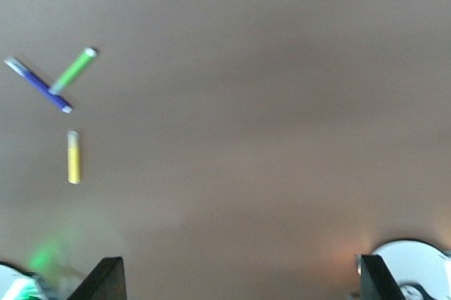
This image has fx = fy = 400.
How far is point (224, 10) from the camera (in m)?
0.59
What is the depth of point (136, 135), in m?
0.75
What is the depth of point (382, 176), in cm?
68.9
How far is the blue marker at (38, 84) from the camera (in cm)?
69.3
